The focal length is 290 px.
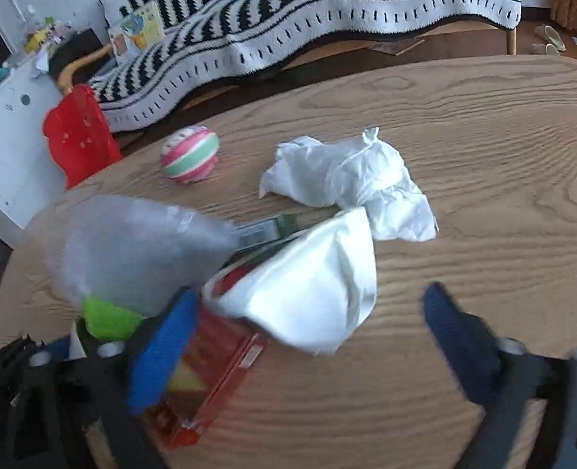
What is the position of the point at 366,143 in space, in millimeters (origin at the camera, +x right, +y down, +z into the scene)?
(48, -55, 167)

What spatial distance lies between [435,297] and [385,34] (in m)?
0.772

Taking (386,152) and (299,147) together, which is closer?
(386,152)

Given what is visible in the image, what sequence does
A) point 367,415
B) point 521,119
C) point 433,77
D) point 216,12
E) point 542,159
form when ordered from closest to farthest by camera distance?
point 367,415 < point 542,159 < point 521,119 < point 433,77 < point 216,12

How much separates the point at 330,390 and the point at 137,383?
0.099 m

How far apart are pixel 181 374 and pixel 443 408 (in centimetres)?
13.7

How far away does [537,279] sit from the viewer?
11.6 centimetres

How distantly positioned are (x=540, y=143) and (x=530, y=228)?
8.6 centimetres

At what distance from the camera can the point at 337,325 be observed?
118 millimetres

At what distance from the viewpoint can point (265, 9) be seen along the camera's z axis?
1.982ft

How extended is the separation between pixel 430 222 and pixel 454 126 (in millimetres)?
101

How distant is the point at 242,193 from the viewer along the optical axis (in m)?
0.236

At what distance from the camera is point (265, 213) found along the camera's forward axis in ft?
0.704

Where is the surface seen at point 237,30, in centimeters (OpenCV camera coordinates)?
(-14.9, -54.4, 63.2)

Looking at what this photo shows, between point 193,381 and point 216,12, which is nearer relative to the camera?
point 193,381

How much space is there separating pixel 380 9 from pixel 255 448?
2.785ft

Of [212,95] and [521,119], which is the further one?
[212,95]

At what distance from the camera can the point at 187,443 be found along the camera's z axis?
0.434ft

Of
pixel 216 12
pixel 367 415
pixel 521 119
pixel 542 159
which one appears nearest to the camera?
pixel 367 415

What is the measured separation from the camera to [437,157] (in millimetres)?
183

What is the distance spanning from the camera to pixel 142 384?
71 millimetres

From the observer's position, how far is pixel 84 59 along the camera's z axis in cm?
83.5

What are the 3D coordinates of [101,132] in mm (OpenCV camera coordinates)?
(-628, -318, 767)
